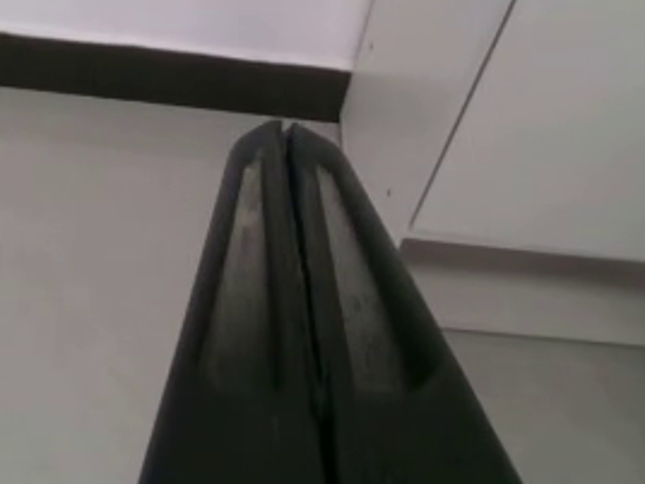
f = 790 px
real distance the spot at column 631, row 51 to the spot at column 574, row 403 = 15 inches.
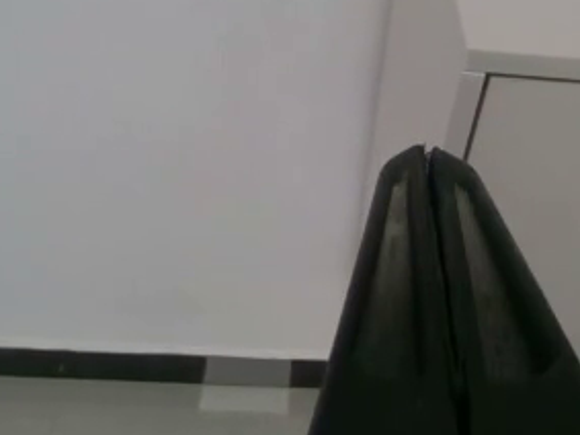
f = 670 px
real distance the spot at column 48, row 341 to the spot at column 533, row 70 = 33 inches.
